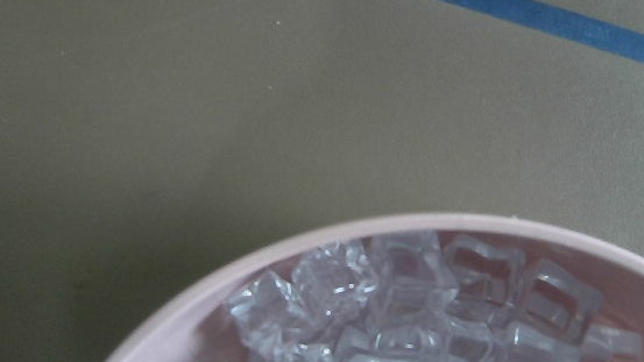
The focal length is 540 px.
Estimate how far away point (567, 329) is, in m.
0.170
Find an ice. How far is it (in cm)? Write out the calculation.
Pixel: (557, 304)
Opposite edges: (524, 285), (591, 318)
Size in pixels = √((591 − 524)² + (318 − 285)²) = 75 px
Actual size ≈ 2.3 cm
Depth = focal length × actual size / size in pixels = 540 × 2.3 / 75 = 16.6 cm
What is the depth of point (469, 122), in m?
0.210
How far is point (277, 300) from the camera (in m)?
0.162
